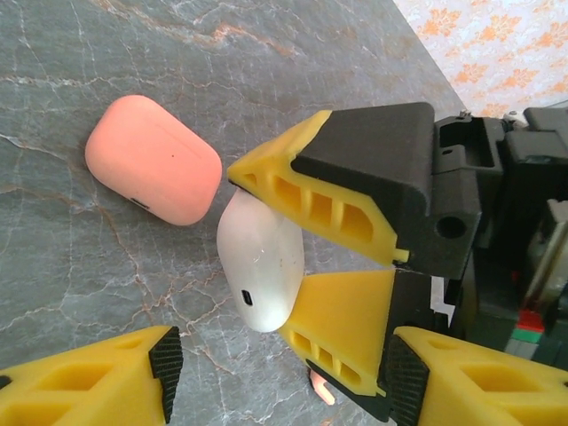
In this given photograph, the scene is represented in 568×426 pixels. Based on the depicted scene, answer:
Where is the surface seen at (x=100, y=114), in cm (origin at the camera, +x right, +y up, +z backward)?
(-8.0, 4.4, -15.5)

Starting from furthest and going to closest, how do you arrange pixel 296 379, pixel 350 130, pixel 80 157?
pixel 296 379
pixel 80 157
pixel 350 130

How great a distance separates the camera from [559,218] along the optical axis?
0.230 ft

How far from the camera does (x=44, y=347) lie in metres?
0.124

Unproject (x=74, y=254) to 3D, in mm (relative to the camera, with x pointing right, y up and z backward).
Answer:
(-81, -16, -137)

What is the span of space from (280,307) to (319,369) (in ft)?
0.127

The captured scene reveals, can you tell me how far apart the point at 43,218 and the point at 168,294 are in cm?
6.1

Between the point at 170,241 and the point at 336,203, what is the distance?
103 millimetres

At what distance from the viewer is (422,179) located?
0.252 ft

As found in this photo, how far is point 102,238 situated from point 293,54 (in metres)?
0.209

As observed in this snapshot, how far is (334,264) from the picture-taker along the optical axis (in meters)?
0.263

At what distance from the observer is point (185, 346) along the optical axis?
164 millimetres

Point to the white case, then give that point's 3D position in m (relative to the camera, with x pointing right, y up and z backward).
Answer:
(260, 262), at (-0.006, -0.016, -0.115)

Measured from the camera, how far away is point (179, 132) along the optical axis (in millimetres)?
160

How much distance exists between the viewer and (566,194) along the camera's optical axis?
0.266ft

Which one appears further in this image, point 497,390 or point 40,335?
point 40,335

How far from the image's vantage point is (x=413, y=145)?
0.087m

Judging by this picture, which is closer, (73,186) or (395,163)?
(395,163)
